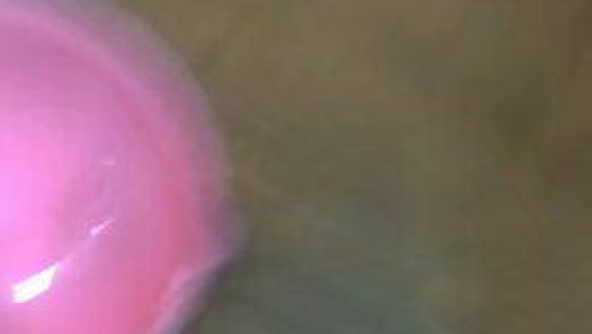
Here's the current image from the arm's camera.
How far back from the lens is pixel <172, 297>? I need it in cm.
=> Approximately 14.4 cm.
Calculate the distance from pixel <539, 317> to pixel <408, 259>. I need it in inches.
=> It's about 1.6 in.
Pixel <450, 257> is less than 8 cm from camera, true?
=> Nope.
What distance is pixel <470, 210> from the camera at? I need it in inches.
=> Roughly 6.7 in.
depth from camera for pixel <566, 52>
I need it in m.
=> The camera is 0.174 m from pixel <566, 52>.
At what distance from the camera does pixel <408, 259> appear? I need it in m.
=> 0.166 m, roughly.
